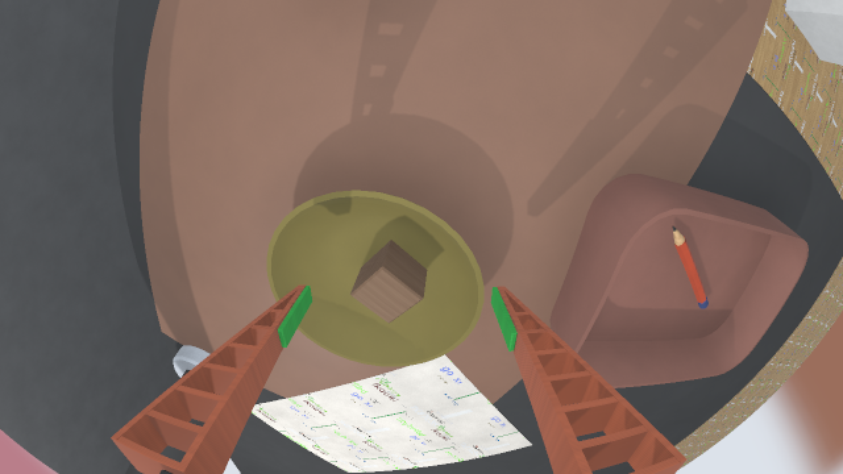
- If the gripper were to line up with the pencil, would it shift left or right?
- The side of the gripper that the pencil is on is the right.
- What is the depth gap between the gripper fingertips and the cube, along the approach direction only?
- The fingertips would draw level with the cube after a forward move of 0.7 cm.
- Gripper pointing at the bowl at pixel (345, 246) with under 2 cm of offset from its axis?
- Nope
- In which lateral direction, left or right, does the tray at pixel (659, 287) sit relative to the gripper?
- Measured against the claw, the tray lies right.
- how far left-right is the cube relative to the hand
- To line the gripper up with the cube, it needs to move 0.5 cm to the left.
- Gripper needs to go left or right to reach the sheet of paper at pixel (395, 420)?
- In the photo, the sheet of paper is found to the left of the gripper.
